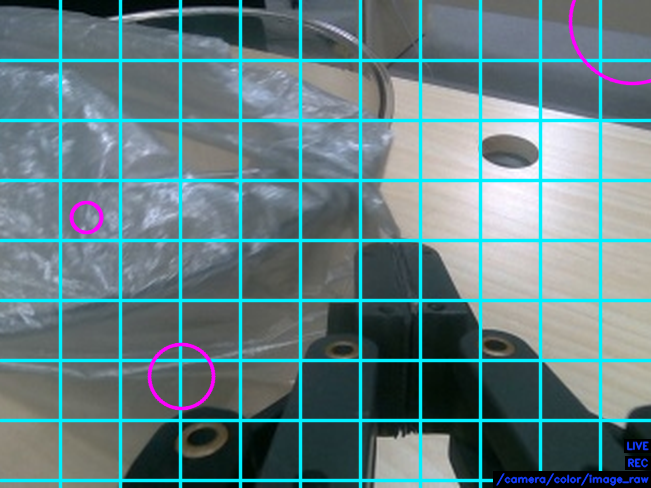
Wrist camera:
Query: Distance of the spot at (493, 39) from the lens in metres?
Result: 2.024 m
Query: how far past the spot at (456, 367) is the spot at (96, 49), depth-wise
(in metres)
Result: 0.101 m
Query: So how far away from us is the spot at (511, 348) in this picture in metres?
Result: 0.070 m
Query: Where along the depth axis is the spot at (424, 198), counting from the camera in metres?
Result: 0.334 m
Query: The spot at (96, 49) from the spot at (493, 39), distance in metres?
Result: 2.232 m
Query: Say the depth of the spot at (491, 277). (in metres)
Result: 0.277 m
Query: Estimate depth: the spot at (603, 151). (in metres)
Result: 0.359 m
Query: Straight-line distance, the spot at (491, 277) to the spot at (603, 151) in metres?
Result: 0.182 m
